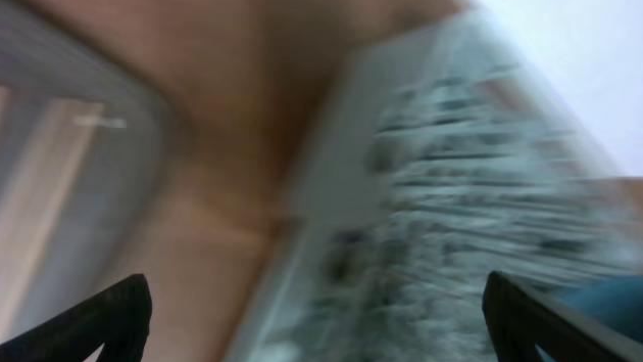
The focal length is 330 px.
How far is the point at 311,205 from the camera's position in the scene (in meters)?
0.24

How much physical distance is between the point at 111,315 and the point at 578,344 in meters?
0.10

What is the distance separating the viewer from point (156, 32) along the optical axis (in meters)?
0.21

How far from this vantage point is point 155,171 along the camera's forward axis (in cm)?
20.6

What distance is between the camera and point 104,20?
0.19 m

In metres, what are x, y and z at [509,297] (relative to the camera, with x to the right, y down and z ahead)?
(0.048, 0.030, 0.084)

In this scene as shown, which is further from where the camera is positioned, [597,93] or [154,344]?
[597,93]

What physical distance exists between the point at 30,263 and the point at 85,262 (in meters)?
0.02

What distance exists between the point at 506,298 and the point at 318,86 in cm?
22.8

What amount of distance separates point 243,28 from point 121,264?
18.0 cm

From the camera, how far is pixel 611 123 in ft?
1.47

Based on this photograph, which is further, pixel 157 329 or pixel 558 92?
pixel 558 92

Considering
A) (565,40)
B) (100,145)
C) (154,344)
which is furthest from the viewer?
(565,40)

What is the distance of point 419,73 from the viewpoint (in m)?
0.22

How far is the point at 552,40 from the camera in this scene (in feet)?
1.23

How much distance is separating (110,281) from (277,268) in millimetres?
108

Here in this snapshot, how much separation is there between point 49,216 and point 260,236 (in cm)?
12.9

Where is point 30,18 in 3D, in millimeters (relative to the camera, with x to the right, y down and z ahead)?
(-154, -85, 172)

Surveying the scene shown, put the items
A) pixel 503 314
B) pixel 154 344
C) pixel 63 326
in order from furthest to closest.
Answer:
1. pixel 154 344
2. pixel 503 314
3. pixel 63 326

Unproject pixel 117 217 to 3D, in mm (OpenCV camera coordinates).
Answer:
(-122, 22, 196)

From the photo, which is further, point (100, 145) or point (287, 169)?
point (287, 169)

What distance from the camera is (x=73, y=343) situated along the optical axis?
0.07 metres

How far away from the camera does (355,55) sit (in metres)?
0.30
